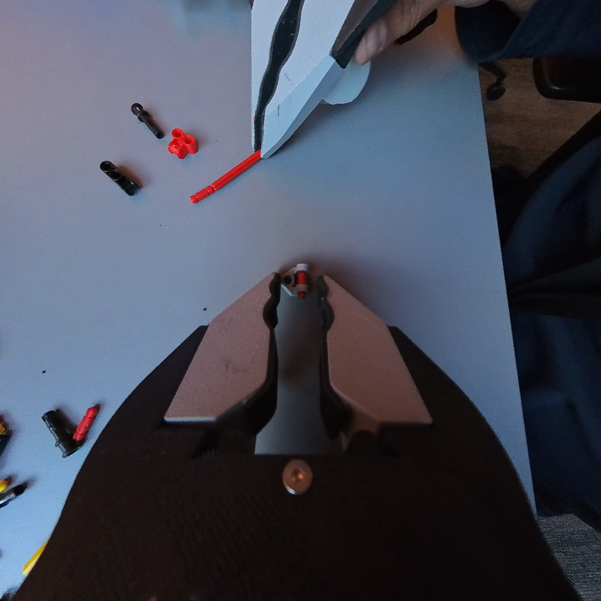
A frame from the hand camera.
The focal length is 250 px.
How distant is point (x=185, y=99) from point (x=548, y=277)? In cm, please. Number only. 27
Please report the distance between the lens and point (x=185, y=99). In cm, please. Number only. 17
Is distance camera to point (x=157, y=90) smaller than 10cm? Nope
How far does point (x=351, y=94) sit from point (x=240, y=346)? In cm, please. Number only. 17
What's the extra depth of point (x=414, y=156) beyond point (x=240, y=346)? In cm, please. Number only. 10
